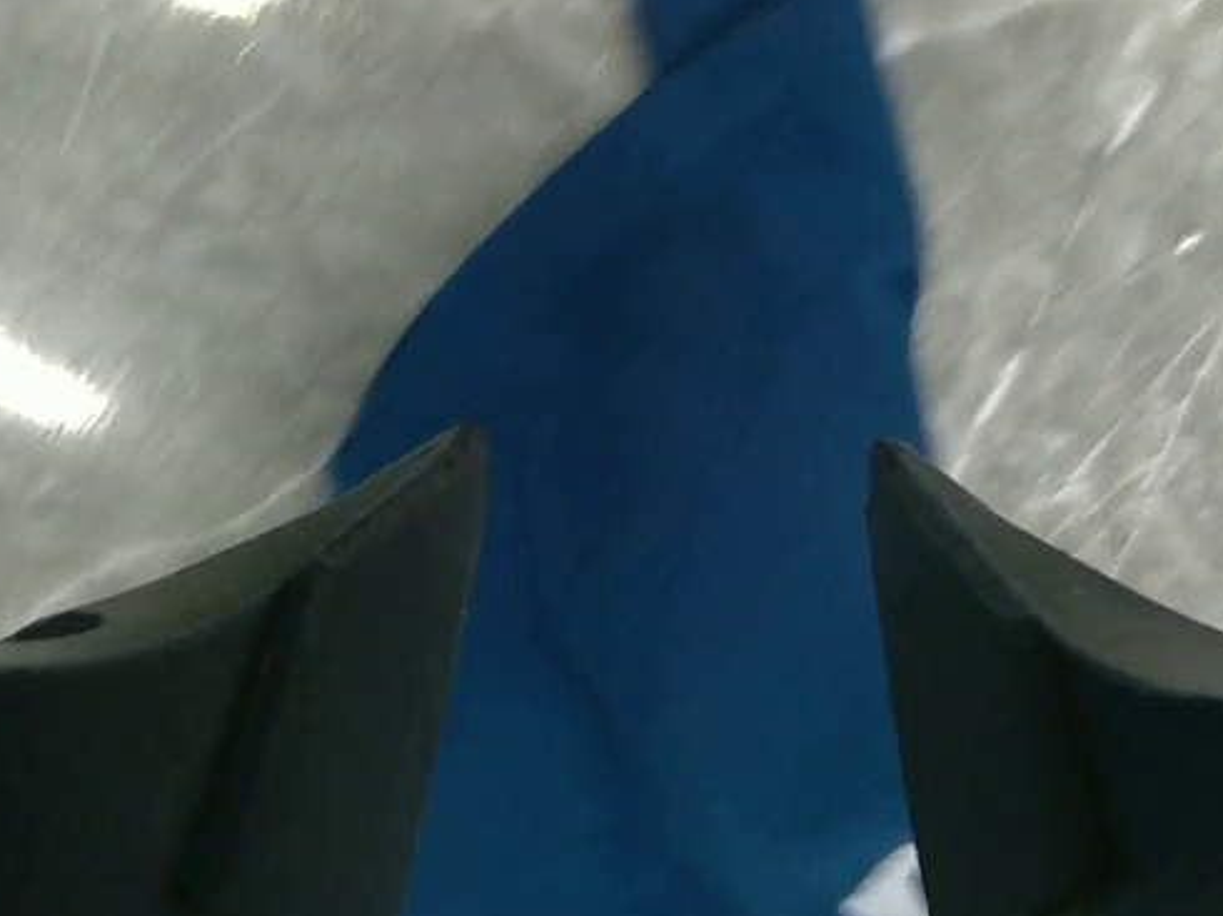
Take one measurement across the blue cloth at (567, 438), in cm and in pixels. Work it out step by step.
Real size ≈ 18.8 cm
Edge pixels: (350, 438), (919, 438)
Apparent size = 919 − 350 = 569 px
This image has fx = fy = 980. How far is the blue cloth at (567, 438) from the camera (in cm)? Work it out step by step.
Distance = focal length × real size ÷ apparent size = 980 × 18.8 ÷ 569 = 32.4 cm
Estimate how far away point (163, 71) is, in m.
0.23
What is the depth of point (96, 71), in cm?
22.9
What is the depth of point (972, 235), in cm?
34.0
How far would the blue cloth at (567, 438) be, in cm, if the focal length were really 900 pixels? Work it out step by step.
Distance = focal length × real size ÷ apparent size = 900 × 18.8 ÷ 569 = 29.7 cm
